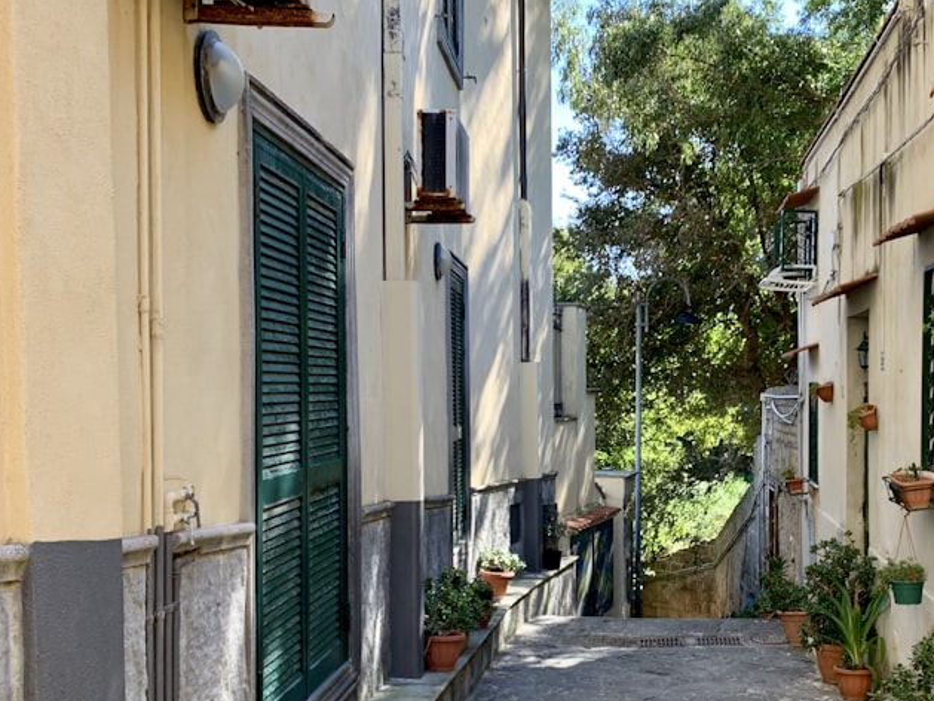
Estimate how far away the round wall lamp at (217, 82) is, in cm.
394.5
